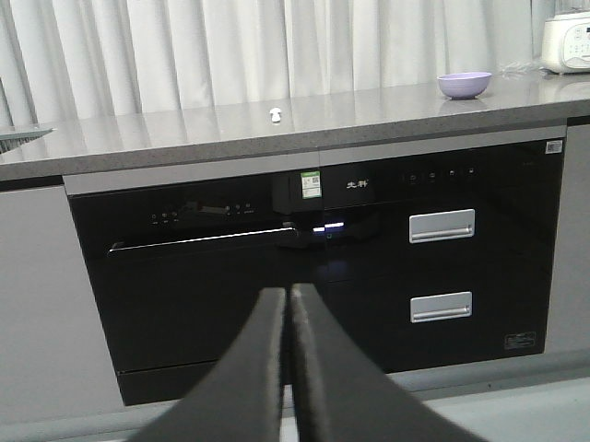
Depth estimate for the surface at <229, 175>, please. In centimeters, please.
roughly 106.3 centimeters
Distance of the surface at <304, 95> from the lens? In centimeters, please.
roughly 162.7 centimeters
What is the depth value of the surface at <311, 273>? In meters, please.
roughly 1.165 meters
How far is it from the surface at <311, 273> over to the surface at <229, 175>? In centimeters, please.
roughly 33.1 centimeters
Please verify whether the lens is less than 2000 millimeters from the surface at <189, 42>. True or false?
true
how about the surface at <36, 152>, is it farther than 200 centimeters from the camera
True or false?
false
